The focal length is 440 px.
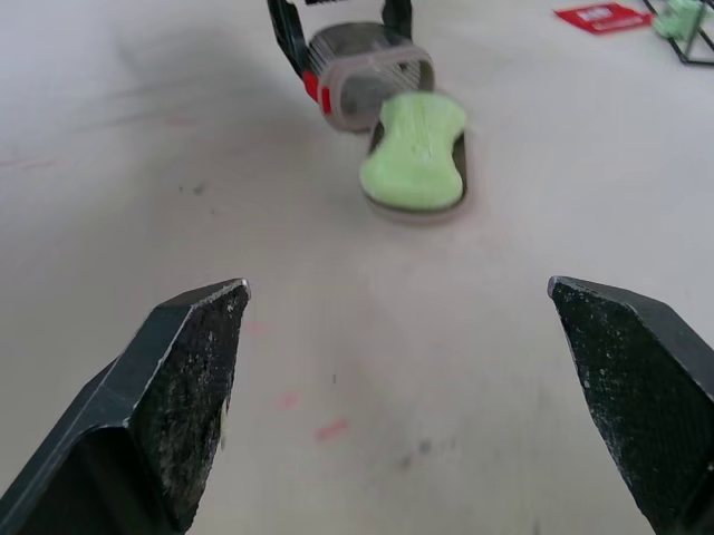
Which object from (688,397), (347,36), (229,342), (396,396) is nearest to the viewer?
(688,397)

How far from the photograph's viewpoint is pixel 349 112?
0.263 m

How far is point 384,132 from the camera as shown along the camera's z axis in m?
0.231

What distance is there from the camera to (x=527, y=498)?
0.384ft

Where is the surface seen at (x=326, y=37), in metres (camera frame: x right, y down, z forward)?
(-0.021, -0.147, 0.275)

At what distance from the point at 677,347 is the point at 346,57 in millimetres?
238

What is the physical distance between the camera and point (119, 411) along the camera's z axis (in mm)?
56

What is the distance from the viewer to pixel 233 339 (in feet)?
0.304

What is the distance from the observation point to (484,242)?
0.205 meters

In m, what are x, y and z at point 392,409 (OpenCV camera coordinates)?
(0.011, 0.048, 0.148)

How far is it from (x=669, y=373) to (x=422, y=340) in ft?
0.342

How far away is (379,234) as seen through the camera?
0.210m

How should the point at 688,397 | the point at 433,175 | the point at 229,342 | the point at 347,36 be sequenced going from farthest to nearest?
the point at 347,36 → the point at 433,175 → the point at 229,342 → the point at 688,397

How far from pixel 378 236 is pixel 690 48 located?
32.3 centimetres

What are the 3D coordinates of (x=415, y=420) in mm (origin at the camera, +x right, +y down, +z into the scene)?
(19, 51, 145)

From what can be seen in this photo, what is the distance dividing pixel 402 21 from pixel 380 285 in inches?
7.98

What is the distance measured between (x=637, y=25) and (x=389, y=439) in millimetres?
438

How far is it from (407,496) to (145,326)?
0.096m

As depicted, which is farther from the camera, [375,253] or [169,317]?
[375,253]

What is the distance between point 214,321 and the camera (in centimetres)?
8.2

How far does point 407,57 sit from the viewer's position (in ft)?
0.838

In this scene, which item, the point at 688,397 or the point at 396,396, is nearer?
the point at 688,397

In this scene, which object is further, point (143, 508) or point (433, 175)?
point (433, 175)
